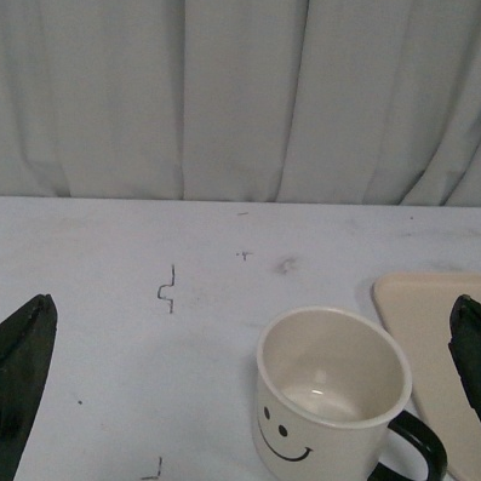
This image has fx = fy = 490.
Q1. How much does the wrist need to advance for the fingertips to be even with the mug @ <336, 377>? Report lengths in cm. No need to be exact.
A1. Close to 18 centimetres.

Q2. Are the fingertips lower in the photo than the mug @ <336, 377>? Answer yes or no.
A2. No.

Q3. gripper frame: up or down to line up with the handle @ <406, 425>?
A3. Move the gripper down.

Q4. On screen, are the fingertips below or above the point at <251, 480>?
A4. In the picture, the fingertips are above the point at <251, 480>.

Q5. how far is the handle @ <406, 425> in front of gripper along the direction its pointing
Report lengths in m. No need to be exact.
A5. Still 0.10 metres.

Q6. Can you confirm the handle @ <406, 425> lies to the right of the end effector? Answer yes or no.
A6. yes

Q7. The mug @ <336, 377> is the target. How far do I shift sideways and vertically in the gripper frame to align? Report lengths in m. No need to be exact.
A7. You'd move 0.10 metres to the right and 0.24 metres down.

